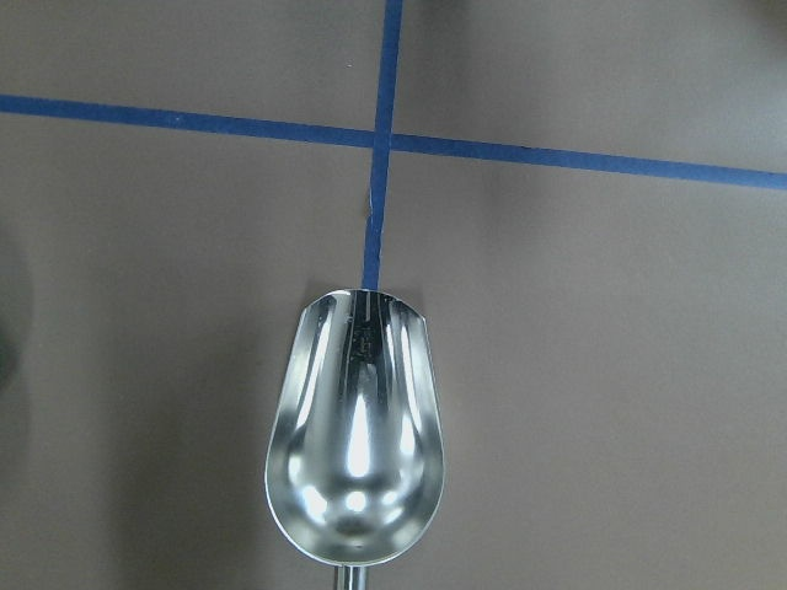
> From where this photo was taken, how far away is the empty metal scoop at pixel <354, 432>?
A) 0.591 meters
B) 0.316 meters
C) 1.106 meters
B
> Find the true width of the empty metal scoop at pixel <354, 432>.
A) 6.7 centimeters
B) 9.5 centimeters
B
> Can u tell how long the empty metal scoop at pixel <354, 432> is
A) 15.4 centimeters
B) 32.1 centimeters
A
